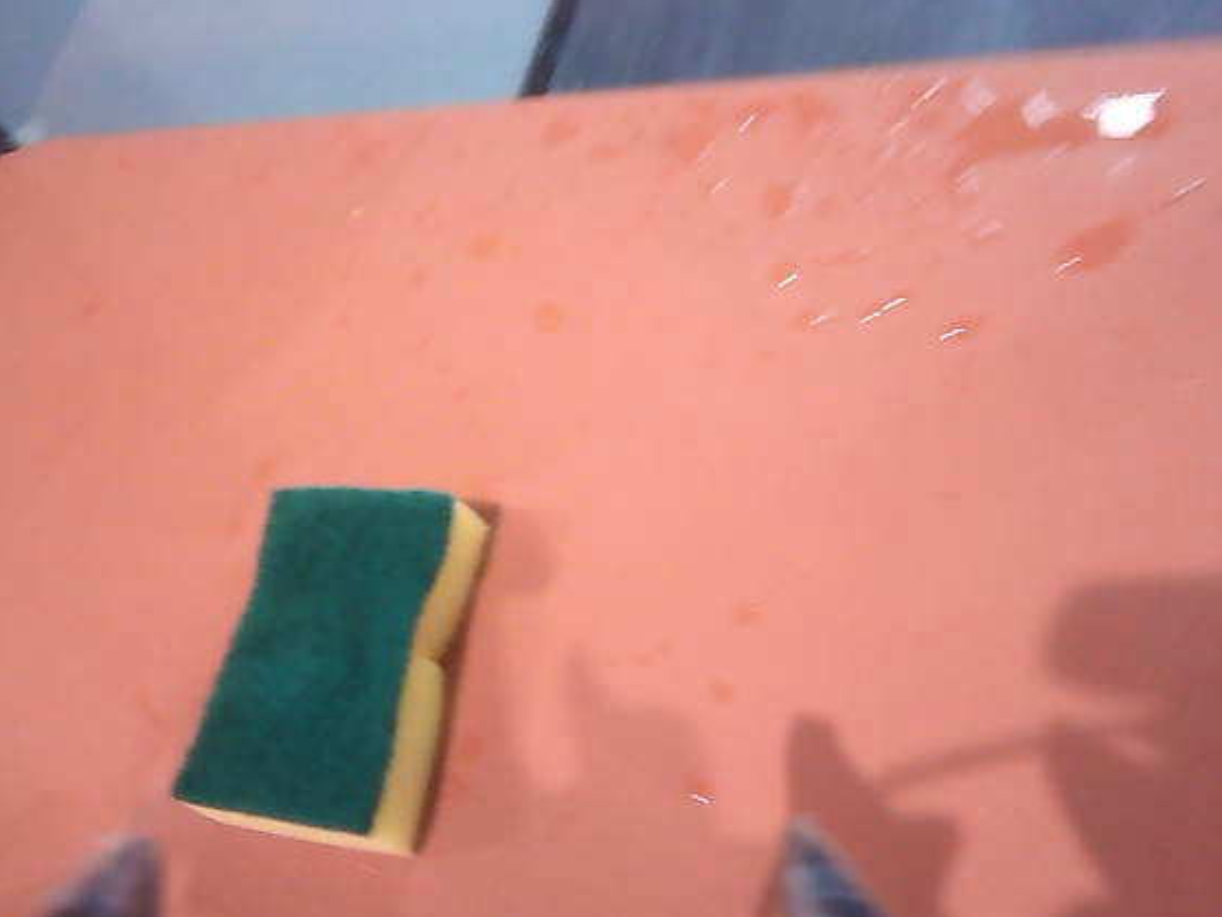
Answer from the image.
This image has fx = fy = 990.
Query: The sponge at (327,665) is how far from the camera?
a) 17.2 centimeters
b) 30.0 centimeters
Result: b) 30.0 centimeters
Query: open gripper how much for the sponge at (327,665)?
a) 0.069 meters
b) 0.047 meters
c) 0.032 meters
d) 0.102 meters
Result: a) 0.069 meters
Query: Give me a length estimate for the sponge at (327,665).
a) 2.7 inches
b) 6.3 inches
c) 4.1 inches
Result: c) 4.1 inches
